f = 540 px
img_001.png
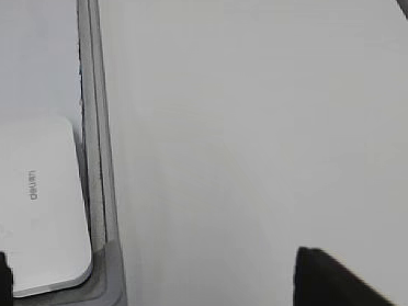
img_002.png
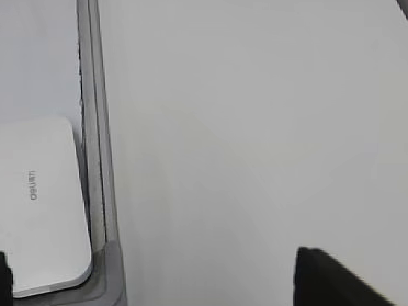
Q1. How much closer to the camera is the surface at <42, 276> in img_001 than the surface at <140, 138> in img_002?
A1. 4.1 in.

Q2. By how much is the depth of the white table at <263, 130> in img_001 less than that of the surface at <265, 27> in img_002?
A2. 3.0 in.

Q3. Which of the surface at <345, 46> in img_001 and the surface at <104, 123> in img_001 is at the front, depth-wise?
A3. The surface at <104, 123> in img_001.

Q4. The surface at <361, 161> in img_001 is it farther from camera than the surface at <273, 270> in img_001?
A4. Yes.

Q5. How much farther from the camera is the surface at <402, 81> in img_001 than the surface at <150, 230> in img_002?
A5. 3.8 in.

